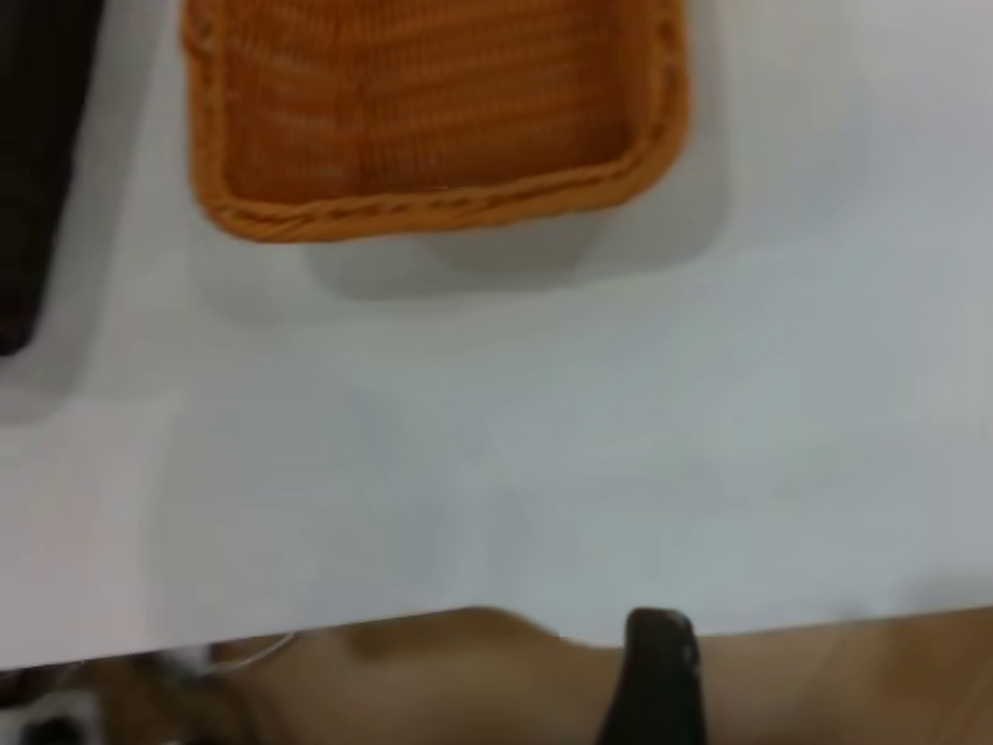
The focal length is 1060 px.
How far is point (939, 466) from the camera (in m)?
0.423
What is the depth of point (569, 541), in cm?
45.3
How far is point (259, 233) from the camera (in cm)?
42.8
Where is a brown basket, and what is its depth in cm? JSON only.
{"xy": [429, 97], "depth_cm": 50.3}
